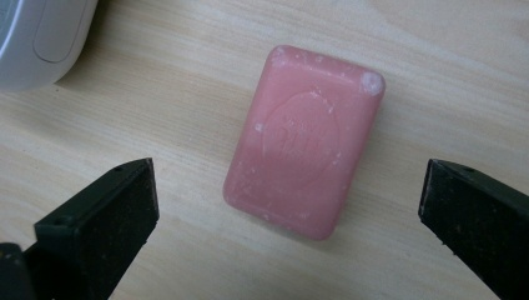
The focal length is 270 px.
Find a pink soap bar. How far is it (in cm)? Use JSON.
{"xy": [318, 96], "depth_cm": 11.4}
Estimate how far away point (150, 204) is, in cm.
8.6
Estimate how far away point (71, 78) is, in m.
0.173
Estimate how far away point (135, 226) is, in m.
0.077
